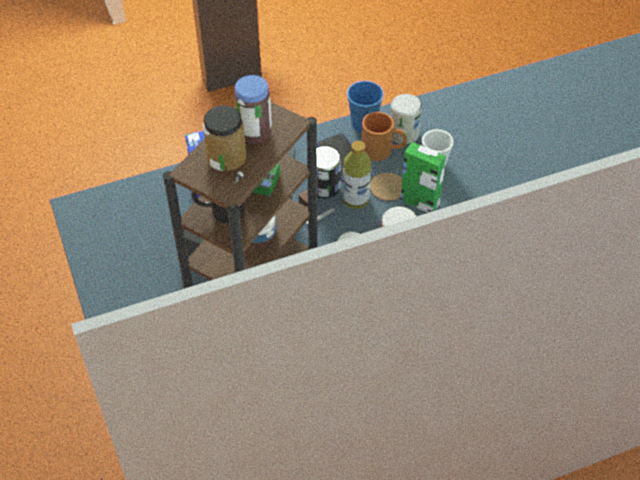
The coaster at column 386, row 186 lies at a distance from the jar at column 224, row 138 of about 0.70 m.
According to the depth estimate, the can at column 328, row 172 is 2.37 m from the camera.
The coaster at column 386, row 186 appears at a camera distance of 2.47 m.
